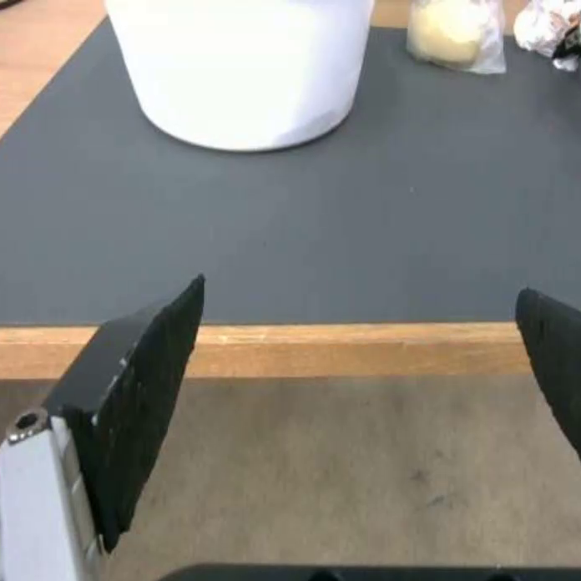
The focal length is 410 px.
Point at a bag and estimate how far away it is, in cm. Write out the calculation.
Location: (457, 34)
Opposite edges: (406, 37), (502, 37)
Size in pixels = 502 − 406 = 96 px
True size ≈ 9.8 cm
Distance from the camera = focal length × true size / size in pixels = 410 × 9.8 / 96 = 41.9 cm
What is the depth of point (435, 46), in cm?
42.0
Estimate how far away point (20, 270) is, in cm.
22.4
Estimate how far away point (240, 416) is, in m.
1.142
